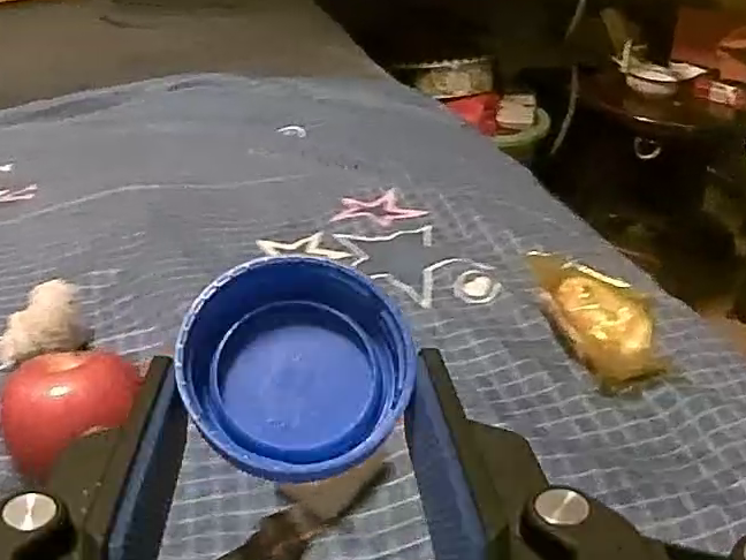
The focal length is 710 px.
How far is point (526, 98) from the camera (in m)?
1.398
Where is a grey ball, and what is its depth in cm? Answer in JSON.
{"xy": [47, 313], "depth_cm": 41.0}
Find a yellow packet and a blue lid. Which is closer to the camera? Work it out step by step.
Yellow packet: pixel (598, 317), depth ≈ 37.3 cm
Blue lid: pixel (295, 365), depth ≈ 11.8 cm
Comparison: 11.8 < 37.3
Closer to the camera: blue lid
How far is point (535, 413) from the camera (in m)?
0.347
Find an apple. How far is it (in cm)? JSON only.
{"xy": [61, 409], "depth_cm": 30.2}
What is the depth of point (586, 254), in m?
0.513
